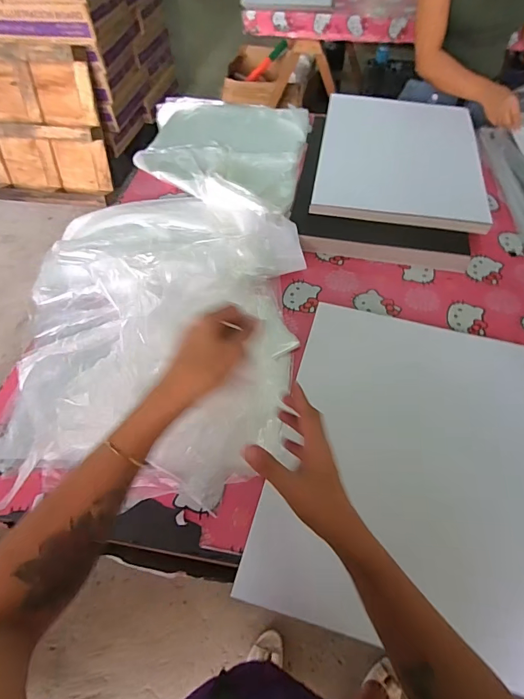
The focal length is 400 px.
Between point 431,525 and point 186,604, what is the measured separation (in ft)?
3.365

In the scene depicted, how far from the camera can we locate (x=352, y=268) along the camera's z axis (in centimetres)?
86.4

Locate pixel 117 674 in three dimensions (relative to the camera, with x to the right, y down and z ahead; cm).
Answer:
(-43.0, 97.4, 119.5)

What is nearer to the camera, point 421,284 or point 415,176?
point 421,284

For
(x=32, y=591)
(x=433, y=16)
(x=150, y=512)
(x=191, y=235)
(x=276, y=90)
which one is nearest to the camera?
(x=32, y=591)

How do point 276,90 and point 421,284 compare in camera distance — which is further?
point 276,90

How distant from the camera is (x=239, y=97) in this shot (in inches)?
90.16

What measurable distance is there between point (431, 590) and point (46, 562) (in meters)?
0.469

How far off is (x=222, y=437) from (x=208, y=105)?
1.116 metres

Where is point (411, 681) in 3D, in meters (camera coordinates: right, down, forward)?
(0.129, 0.287, 0.336)

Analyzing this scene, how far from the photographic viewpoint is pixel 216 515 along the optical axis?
57.3cm

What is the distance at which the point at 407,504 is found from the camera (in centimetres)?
56.2

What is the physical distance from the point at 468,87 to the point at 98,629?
6.416 feet

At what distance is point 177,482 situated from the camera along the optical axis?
576mm

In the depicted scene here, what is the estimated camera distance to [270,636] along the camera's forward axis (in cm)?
122.3

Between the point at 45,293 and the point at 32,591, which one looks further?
the point at 45,293

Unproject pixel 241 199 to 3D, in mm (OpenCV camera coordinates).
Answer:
(-45, -334, 912)

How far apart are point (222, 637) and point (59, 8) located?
9.616 feet

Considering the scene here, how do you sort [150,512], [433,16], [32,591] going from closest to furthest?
[32,591], [150,512], [433,16]

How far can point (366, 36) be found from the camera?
6.246 ft

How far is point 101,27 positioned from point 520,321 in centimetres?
262.3

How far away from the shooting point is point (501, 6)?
1149 mm

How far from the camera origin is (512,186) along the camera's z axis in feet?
3.340
